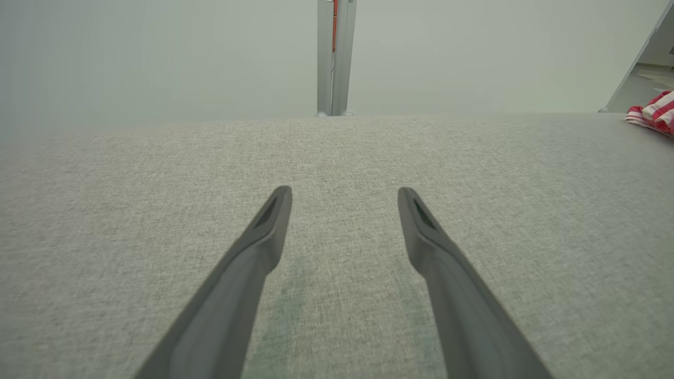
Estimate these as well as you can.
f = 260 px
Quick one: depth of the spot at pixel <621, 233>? 0.152 meters
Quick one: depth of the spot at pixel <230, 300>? 0.062 meters
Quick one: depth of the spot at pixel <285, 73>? 0.542 meters
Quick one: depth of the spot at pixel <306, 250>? 0.132 meters
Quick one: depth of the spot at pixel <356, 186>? 0.176 meters
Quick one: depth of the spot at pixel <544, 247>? 0.141 meters
